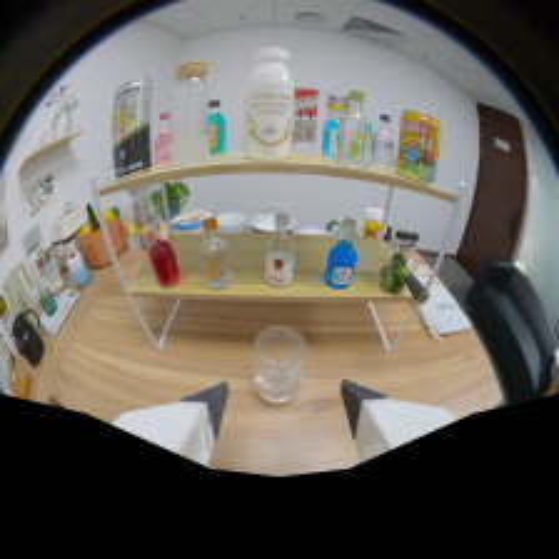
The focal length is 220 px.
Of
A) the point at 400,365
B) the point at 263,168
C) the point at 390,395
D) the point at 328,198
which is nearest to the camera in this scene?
the point at 263,168

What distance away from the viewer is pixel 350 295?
0.295 metres

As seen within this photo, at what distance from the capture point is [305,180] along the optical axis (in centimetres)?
188.0

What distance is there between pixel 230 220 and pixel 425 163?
0.615m

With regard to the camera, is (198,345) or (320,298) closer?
(320,298)

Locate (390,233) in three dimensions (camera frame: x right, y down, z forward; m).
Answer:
(0.405, -0.175, 0.712)

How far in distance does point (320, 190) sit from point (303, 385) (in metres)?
1.937

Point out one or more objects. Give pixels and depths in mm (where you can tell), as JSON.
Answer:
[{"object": "clear glass", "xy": [278, 363]}, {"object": "shelf", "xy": [275, 285], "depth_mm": 304}]

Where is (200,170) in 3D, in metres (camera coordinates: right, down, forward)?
(-0.080, -0.112, 0.190)

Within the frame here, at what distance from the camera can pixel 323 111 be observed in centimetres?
145.9

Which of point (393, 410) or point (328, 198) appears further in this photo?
point (328, 198)

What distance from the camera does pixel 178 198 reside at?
1.301 meters

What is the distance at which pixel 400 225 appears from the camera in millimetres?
2137

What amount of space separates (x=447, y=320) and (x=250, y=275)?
507 mm

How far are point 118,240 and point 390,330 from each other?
0.936 meters

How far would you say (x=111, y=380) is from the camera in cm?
30.0

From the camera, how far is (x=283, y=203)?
2018 mm

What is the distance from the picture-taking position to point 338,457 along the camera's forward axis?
0.769 feet
